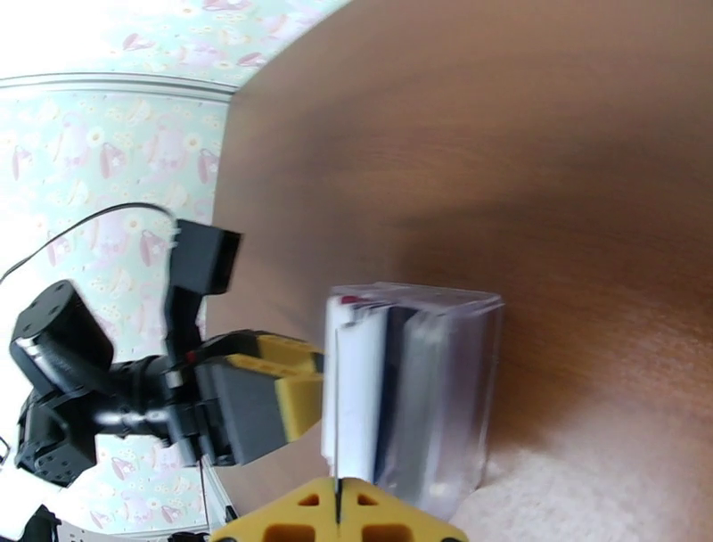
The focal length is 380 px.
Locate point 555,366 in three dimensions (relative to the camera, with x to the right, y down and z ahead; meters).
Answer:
(0.090, 0.032, 0.145)

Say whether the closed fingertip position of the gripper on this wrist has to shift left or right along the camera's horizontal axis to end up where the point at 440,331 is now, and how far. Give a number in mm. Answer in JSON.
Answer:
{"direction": "right", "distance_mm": 26}

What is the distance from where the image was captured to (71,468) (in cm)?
20.0

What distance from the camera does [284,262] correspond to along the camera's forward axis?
363 mm

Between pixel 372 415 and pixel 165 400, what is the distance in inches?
5.45

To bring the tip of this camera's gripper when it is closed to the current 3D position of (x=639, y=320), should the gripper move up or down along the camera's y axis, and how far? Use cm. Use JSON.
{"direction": "up", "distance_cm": 3.9}

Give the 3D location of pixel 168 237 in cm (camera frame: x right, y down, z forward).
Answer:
(-33.4, -10.5, 62.8)

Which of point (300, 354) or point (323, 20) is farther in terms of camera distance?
point (323, 20)

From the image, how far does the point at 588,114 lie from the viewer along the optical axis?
0.401ft

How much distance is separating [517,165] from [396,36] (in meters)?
0.148

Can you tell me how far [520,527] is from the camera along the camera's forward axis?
0.494ft

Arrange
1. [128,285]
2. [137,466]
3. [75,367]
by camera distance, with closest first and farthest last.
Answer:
[75,367] < [128,285] < [137,466]

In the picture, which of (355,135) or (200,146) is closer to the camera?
(355,135)

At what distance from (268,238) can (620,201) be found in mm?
344

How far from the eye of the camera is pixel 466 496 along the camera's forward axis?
0.182 metres

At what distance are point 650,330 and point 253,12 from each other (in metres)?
0.483

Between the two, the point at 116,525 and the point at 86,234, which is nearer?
the point at 86,234

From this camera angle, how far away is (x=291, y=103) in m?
0.356

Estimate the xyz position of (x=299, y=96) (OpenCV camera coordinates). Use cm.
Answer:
(-5.3, -20.2, 34.2)

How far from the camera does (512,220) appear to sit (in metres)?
0.163

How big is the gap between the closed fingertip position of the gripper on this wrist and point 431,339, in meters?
0.051

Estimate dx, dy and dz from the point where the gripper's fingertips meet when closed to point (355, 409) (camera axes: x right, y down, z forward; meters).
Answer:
(-0.001, -0.002, 0.060)

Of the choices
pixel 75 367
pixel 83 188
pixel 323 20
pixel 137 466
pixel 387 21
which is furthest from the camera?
pixel 137 466

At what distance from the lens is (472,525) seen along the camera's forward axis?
0.579 ft

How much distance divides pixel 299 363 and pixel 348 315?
9.3cm

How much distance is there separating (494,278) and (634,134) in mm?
100

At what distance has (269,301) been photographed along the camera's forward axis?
0.398 metres
